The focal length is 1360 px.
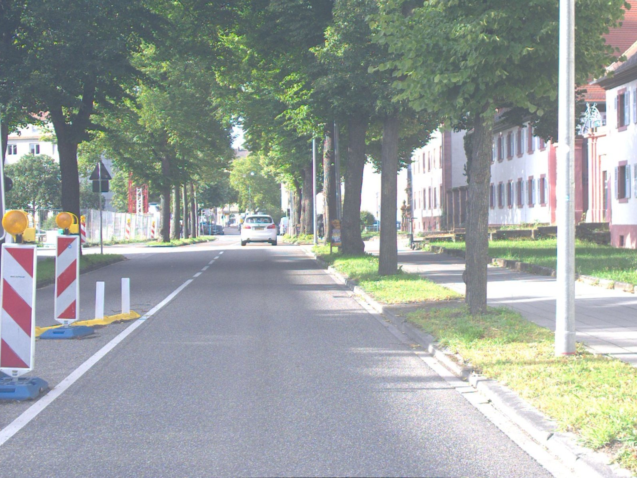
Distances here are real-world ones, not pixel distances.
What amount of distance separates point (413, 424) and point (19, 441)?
9.31 feet

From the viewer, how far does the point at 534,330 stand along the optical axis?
15369 millimetres

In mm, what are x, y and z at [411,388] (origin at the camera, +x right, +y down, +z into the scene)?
(816, 1297, 11920)

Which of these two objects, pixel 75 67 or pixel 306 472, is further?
pixel 75 67

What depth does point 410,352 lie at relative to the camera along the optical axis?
1507 centimetres

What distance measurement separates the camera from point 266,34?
47.1 metres

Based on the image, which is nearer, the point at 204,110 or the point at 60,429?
the point at 60,429

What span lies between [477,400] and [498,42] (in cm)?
616

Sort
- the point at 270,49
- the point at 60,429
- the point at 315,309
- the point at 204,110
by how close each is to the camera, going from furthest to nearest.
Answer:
1. the point at 204,110
2. the point at 270,49
3. the point at 315,309
4. the point at 60,429

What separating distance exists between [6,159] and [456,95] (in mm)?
7562

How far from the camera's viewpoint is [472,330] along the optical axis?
1593cm

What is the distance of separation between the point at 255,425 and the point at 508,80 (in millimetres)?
8056

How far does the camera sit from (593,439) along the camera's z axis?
8.55m

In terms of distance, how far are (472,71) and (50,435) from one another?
892 cm

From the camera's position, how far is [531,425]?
980 cm

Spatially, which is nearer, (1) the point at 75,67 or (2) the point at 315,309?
(2) the point at 315,309

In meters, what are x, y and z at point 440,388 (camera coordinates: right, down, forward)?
(1.06, 1.29, 11.82)

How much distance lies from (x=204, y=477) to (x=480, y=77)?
9899 mm

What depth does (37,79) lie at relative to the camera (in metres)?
27.8

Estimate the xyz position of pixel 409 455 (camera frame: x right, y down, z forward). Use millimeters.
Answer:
(584, 1376, 8726)

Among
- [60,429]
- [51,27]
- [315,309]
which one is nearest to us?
[60,429]

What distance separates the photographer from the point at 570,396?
1060cm

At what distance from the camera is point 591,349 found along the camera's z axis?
44.9ft
